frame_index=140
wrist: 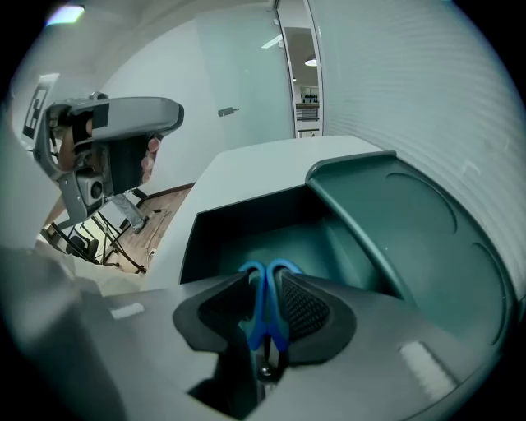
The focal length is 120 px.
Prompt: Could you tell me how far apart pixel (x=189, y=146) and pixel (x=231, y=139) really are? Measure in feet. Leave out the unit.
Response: 2.2

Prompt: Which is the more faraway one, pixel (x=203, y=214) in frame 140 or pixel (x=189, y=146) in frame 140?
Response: pixel (x=189, y=146) in frame 140

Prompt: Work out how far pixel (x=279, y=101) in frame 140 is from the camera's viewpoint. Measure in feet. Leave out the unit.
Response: 4.2

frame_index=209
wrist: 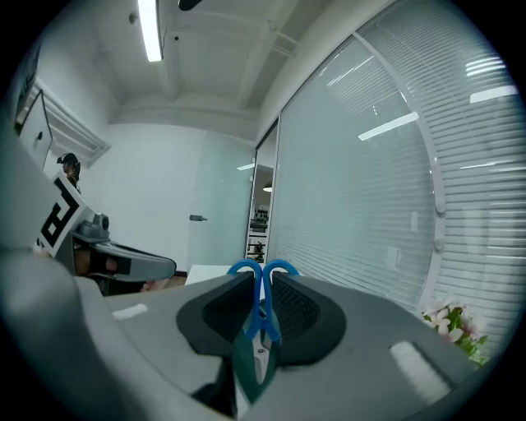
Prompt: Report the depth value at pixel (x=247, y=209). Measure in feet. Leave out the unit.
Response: 7.0

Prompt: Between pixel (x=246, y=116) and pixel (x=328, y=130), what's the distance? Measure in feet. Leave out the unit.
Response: 8.1

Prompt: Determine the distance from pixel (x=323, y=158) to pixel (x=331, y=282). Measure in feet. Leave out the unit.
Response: 2.2

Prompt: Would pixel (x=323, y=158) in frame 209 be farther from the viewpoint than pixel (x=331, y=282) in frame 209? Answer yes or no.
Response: yes

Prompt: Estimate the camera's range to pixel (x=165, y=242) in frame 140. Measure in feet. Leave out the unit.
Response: 0.6

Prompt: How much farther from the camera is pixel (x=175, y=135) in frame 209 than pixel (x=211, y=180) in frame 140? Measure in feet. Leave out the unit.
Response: 4.3

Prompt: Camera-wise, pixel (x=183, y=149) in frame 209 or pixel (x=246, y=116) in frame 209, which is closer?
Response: pixel (x=183, y=149) in frame 209

